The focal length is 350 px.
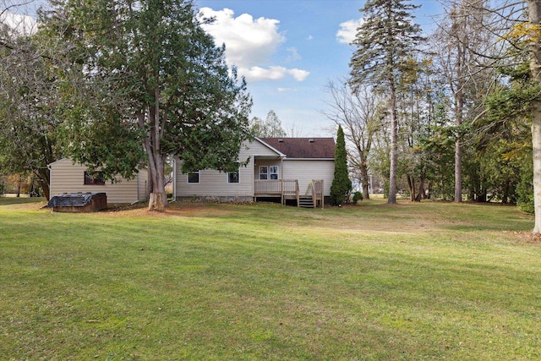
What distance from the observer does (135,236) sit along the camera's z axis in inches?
358

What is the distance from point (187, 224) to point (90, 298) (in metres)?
7.42

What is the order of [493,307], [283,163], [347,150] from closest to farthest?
1. [493,307]
2. [283,163]
3. [347,150]

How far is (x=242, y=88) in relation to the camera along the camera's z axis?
17.5 m

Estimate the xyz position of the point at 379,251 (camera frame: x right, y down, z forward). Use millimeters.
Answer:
(2336, 1527, 7590)

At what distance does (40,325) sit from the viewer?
3.54 m

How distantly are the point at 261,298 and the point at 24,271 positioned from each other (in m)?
3.67

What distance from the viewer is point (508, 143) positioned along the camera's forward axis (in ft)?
46.5

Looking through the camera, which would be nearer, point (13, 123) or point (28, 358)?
point (28, 358)

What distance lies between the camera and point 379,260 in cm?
668

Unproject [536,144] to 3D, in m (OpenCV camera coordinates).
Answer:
(7.49, -1.00, 9.94)

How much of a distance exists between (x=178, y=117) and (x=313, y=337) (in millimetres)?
15076

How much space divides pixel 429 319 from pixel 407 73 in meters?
22.8

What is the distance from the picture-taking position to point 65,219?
12578 millimetres

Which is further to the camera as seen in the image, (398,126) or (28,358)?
(398,126)

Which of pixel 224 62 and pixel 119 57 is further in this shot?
pixel 224 62

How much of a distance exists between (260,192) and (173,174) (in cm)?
559

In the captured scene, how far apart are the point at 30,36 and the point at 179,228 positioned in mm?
6047

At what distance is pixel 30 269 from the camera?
5430 millimetres

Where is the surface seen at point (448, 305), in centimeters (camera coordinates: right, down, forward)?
(221, 155, 438)

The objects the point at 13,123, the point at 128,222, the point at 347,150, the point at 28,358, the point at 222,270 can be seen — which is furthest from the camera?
the point at 347,150

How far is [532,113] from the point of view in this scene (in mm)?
9969

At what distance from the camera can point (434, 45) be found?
1471 centimetres
